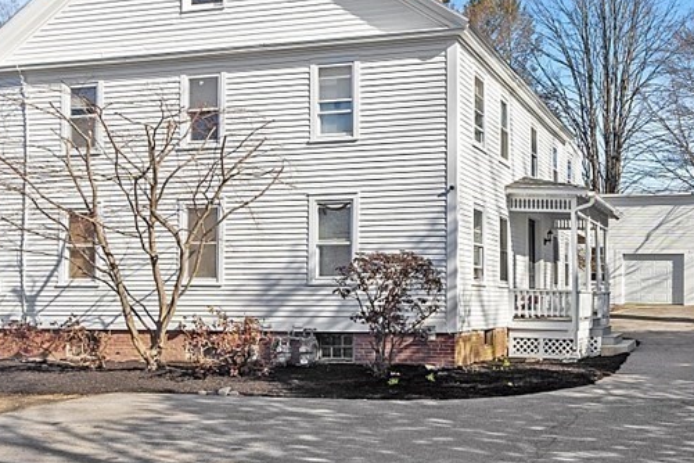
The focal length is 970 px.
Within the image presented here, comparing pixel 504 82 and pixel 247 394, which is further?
pixel 504 82

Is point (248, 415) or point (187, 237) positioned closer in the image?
point (248, 415)

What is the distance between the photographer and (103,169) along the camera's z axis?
19063 millimetres

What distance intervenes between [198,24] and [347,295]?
5.96 m

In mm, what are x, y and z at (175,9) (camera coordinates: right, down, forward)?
(-3132, -4131, 18661)

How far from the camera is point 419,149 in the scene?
16584 mm

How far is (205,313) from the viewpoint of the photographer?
59.3 ft

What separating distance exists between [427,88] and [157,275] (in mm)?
5526

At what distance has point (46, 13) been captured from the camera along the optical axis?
19862 millimetres

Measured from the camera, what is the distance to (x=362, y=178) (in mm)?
17043

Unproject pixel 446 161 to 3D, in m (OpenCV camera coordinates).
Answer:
(1.69, -1.18, 16.29)

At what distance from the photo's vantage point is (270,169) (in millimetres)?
17665

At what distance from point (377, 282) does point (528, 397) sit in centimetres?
419

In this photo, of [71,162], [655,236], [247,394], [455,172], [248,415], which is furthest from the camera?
[655,236]

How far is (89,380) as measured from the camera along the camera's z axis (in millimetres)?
15174

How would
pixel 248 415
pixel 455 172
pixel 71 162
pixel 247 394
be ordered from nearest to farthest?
1. pixel 248 415
2. pixel 247 394
3. pixel 455 172
4. pixel 71 162

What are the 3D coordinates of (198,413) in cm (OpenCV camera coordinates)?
(-166, 209, 1143)

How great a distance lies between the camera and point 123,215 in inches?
743

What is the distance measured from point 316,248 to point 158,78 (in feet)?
14.9

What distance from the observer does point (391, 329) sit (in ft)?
51.7

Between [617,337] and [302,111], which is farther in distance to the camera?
[617,337]

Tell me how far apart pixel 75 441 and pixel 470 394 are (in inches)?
208

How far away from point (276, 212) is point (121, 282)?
285cm
